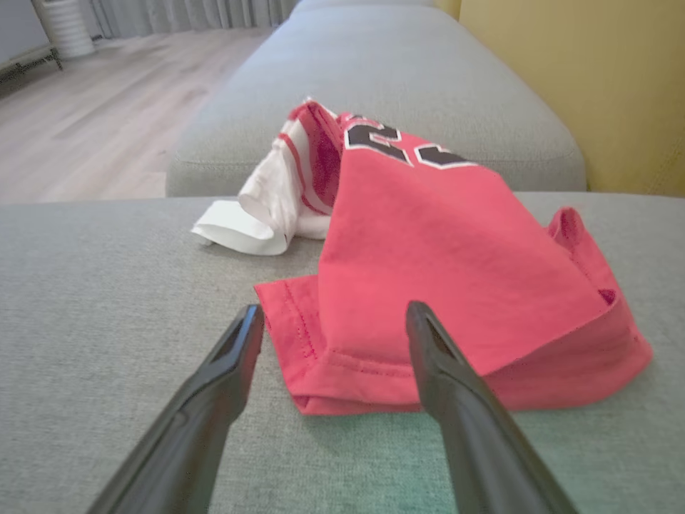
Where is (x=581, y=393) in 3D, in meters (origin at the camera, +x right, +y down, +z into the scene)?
(0.098, 0.056, 0.142)

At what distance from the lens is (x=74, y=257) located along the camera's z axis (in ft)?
0.754

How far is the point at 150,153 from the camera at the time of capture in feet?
4.117

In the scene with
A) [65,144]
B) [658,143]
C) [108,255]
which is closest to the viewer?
[108,255]

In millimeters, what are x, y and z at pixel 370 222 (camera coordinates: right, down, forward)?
(15, -18, 186)

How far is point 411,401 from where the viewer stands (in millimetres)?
133

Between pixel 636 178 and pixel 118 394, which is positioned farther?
pixel 636 178

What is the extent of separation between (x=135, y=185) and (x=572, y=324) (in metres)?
1.219

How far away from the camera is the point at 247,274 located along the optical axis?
0.209m

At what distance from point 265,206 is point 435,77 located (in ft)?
1.534

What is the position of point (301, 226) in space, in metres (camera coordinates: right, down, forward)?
(-0.027, -0.019, 0.231)

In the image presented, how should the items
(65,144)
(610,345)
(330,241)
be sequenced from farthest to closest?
1. (65,144)
2. (330,241)
3. (610,345)

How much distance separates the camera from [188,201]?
0.294 metres

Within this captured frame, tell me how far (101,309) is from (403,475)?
0.177 m

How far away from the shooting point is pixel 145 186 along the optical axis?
42.24 inches

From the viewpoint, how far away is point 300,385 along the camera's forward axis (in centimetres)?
13.8

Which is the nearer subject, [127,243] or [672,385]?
[672,385]

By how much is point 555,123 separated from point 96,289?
543 mm

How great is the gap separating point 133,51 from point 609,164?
315.0cm

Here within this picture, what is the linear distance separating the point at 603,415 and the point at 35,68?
3495 mm

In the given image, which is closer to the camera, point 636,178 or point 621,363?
point 621,363

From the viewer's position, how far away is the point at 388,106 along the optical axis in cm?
47.7

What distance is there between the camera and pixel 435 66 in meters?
0.607
